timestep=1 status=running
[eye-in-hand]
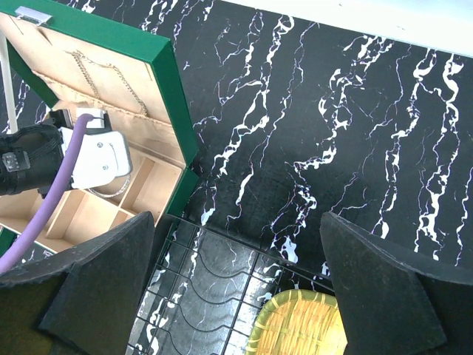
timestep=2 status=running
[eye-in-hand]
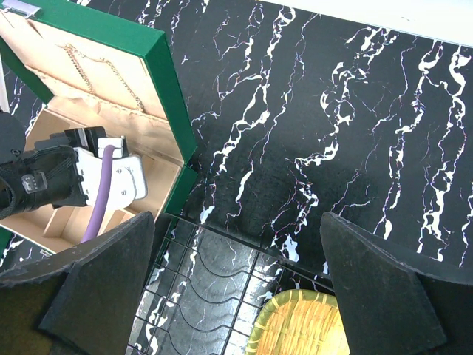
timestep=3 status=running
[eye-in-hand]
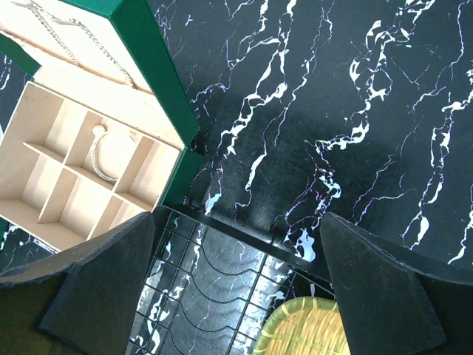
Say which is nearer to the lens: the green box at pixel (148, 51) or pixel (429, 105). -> green box at pixel (148, 51)
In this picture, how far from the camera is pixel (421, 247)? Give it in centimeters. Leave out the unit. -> 31.4
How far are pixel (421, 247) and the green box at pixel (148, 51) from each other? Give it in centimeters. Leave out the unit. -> 32.8
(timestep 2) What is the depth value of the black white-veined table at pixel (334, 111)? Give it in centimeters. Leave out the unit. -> 41.0
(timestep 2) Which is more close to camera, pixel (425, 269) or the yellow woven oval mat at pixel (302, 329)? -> pixel (425, 269)
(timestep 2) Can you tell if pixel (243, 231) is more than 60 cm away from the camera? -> no
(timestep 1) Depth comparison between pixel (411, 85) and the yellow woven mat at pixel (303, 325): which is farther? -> pixel (411, 85)
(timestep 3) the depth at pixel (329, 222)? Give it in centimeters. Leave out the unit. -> 13.3
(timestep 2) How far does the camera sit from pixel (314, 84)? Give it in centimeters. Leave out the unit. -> 42.1
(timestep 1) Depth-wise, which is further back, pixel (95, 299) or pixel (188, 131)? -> pixel (188, 131)
